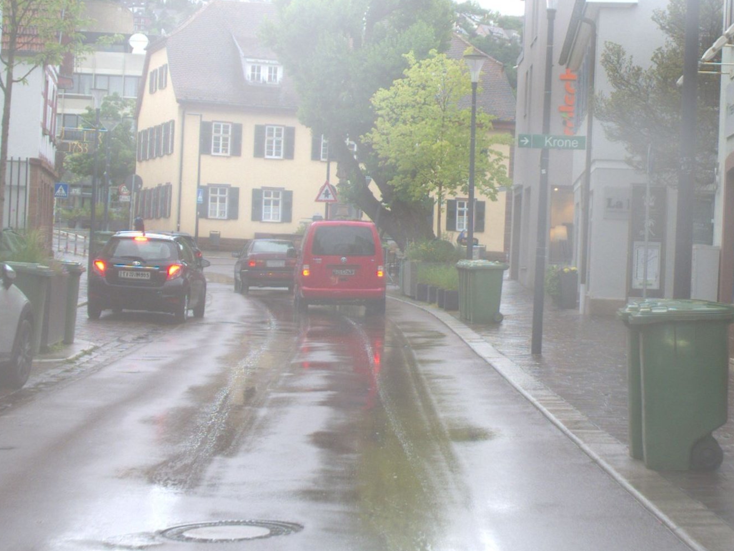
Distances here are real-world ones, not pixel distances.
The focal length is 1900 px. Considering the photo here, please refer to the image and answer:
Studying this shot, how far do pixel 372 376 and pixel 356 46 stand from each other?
18882 millimetres

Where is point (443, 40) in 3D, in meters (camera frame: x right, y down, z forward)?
(2.11, -6.48, 52.92)

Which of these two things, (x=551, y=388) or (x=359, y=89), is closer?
(x=551, y=388)

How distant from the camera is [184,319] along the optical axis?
32.2m

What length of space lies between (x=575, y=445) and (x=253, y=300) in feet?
88.7

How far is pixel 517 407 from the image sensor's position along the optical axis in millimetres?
17234

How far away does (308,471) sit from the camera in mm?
12345

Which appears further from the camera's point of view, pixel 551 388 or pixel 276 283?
pixel 276 283

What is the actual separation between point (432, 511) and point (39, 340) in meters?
8.40

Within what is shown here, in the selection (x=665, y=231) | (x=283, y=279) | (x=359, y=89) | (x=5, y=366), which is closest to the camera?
(x=5, y=366)

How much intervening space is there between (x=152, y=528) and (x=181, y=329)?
19519 mm

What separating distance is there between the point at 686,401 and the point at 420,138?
3498 cm

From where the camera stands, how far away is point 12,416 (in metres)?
15.6

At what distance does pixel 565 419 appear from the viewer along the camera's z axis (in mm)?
15829

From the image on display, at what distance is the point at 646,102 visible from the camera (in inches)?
1289

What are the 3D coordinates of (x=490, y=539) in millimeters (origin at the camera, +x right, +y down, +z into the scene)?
(634, 1340, 9760)

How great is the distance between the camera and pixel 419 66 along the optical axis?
52980mm

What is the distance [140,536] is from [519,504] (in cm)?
246

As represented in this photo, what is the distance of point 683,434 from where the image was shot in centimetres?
1221

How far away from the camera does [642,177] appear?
37565mm

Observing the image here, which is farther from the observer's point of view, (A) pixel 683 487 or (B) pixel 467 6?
(B) pixel 467 6

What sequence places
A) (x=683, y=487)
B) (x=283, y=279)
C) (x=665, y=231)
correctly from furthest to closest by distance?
1. (x=283, y=279)
2. (x=665, y=231)
3. (x=683, y=487)

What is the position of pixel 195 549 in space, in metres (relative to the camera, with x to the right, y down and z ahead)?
(-0.83, 1.32, 9.29)
